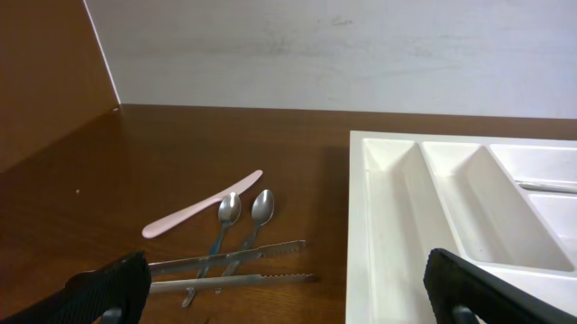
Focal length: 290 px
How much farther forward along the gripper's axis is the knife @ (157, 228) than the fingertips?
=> Looks like 20cm.
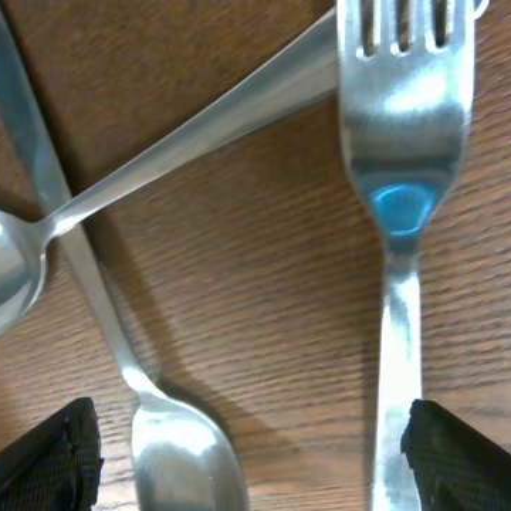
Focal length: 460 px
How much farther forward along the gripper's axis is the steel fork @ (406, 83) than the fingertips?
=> Looks like 2cm.
